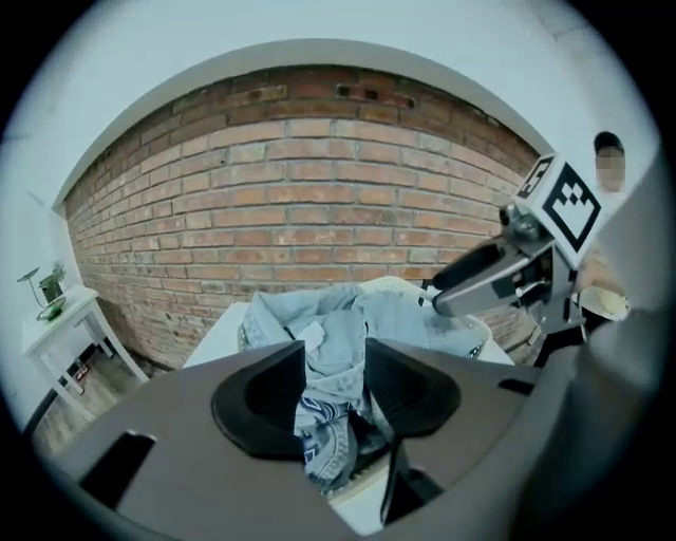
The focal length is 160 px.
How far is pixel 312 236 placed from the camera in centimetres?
45.0

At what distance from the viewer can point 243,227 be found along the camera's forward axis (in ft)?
1.402

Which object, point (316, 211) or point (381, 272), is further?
point (381, 272)

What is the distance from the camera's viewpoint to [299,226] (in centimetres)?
43.8

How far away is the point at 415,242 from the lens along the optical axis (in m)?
0.474

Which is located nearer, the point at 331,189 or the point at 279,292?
the point at 331,189

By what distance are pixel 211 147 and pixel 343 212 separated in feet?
1.451

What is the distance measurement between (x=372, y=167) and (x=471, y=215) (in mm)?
393

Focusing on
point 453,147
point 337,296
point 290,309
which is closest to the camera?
point 290,309

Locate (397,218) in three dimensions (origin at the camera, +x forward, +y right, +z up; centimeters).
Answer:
(44.3, 18.4, 14.4)

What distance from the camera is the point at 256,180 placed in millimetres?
380

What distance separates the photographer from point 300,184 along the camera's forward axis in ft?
1.295

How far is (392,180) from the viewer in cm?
40.0

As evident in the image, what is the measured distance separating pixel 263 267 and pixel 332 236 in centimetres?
23.7

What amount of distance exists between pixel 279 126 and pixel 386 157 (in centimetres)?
30.1

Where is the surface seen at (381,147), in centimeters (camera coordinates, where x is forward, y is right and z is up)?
(36.5, 12.6, 32.5)

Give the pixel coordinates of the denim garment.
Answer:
(329, 406)

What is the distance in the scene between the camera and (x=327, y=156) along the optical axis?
0.371m
